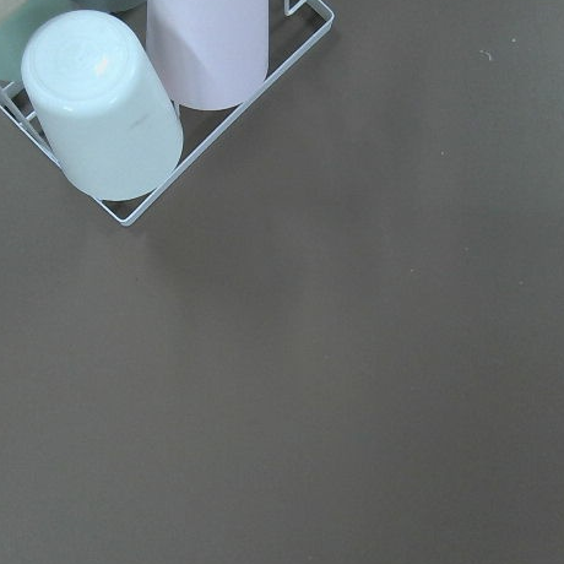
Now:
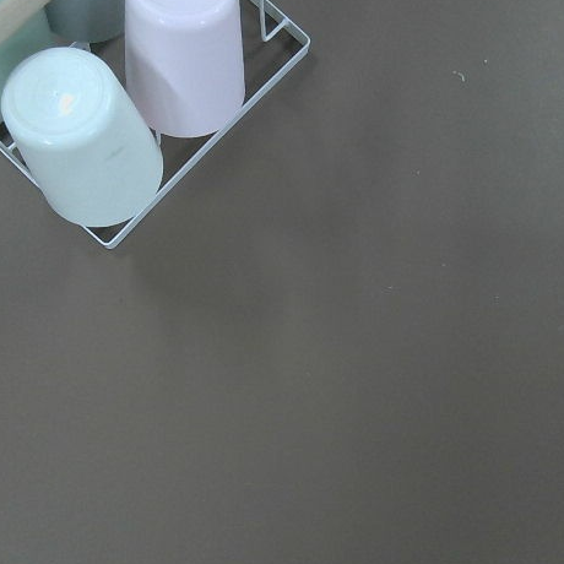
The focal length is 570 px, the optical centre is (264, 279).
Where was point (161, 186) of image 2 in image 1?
[180, 161]
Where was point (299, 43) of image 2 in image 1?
[322, 18]
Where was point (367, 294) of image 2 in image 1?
[387, 277]
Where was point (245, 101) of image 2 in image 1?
[268, 75]
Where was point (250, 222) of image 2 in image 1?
[269, 201]
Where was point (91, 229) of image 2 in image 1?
[107, 205]
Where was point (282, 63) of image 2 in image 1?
[305, 38]
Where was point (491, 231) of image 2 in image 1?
[515, 214]
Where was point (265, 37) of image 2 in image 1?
[288, 11]
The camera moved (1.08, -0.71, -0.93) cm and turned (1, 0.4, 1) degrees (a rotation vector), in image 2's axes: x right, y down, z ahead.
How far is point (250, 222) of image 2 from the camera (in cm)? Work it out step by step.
In image 1: (269, 201)
Lens distortion: small
With the camera's turn undone = (269, 201) rotated by (-1, -0.4, -1) degrees = (264, 211)
Shift in x = 264 - 250 = 14 px
Pixels from centre = 264 - 264 = 0 px
Depth = (focal length × move right - pixels from centre × move ahead) / shift = (570 × 1.08 - 0 × (-0.93)) / 14 = (615.6 - 0) / 14 = 615.6 / 14 = 44.0 cm
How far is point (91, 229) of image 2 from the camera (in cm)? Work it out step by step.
In image 1: (107, 205)
Lens distortion: small
With the camera's turn undone = (107, 205) rotated by (-1, -0.4, -1) degrees = (102, 218)
Shift in x = 102 - 91 = 11 px
Pixels from centre = 102 - 264 = -162 px
Depth = (focal length × move right - pixels from centre × move ahead) / shift = (570 × 1.08 - (-162) × (-0.93)) / 11 = (615.6 - 150.66) / 11 = 464.94 / 11 = 42.3 cm
